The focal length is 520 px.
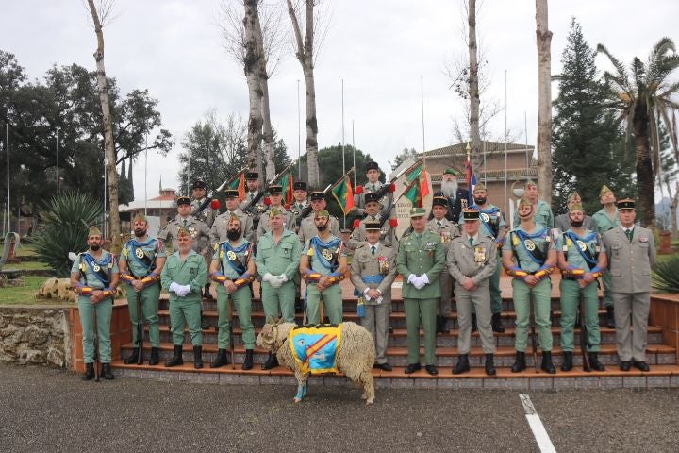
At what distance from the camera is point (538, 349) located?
21.6ft

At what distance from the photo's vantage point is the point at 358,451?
175 inches

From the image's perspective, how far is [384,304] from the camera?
20.8ft

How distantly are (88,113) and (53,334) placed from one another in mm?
34128

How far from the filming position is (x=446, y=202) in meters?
7.46

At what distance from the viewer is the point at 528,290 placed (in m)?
6.14

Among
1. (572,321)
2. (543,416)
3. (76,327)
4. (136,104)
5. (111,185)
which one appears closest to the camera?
(543,416)

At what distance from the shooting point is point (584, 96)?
2691cm

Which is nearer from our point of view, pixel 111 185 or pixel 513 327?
pixel 513 327

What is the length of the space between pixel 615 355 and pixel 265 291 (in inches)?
173

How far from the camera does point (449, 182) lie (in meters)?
8.41

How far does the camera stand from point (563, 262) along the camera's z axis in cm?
616

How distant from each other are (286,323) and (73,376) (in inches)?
132

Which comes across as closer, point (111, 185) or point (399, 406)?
point (399, 406)

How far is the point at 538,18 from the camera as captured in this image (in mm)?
10922

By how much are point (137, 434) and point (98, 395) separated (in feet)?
4.95

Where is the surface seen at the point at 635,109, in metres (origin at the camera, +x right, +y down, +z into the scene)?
(12.91, -5.08, 22.58)

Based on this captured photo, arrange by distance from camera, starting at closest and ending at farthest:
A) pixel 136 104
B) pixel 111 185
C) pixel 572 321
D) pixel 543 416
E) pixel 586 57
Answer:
pixel 543 416 → pixel 572 321 → pixel 111 185 → pixel 586 57 → pixel 136 104

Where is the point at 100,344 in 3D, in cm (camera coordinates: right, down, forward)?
(-314, 156, 680)

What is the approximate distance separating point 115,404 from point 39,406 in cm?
85

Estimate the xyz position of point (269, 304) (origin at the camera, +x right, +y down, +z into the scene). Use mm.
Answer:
(-885, 980, 6516)

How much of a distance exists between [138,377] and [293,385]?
215cm
